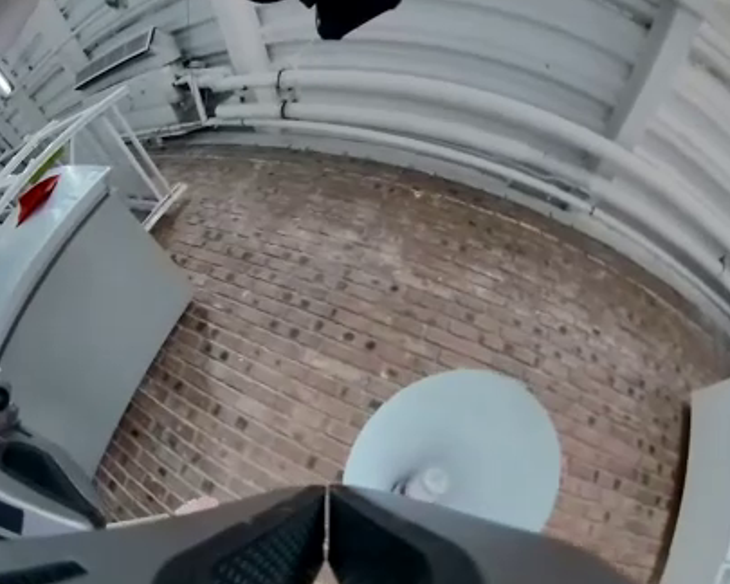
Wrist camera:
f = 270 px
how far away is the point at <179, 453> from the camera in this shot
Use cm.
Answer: It's 67.9 cm away.
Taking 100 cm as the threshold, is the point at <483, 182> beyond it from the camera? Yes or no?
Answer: Yes
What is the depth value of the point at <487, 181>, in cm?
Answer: That's 136.5 cm.
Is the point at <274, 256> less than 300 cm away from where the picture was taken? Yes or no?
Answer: Yes
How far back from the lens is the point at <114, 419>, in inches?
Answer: 24.8 in or so.
